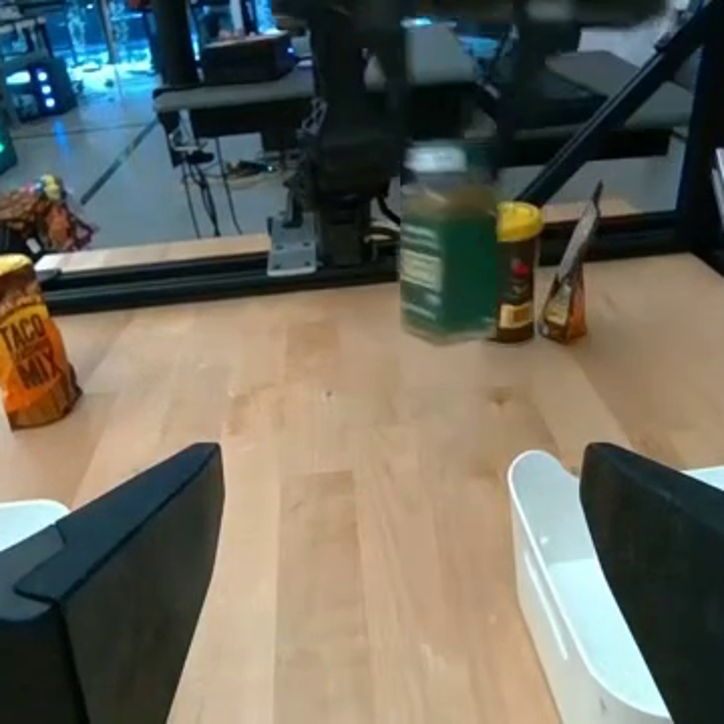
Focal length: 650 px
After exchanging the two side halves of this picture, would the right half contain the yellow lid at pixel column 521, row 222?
no
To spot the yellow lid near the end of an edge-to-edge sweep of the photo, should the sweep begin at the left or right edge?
left
